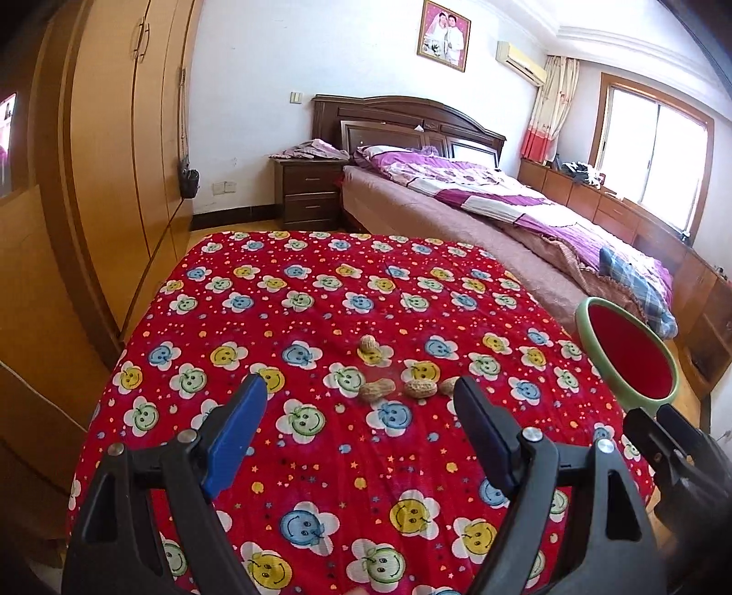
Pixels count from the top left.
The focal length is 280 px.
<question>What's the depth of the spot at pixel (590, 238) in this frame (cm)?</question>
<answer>110.3 centimeters</answer>
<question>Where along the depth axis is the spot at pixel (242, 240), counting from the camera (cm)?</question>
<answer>45.2 centimeters</answer>
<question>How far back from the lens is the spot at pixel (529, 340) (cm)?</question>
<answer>30.7 centimeters</answer>
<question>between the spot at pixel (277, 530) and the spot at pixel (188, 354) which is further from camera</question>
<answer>the spot at pixel (188, 354)</answer>
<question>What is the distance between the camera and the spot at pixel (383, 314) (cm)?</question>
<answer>33.0 centimeters</answer>
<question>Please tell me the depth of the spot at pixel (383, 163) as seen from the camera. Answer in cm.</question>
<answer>160.3 centimeters</answer>
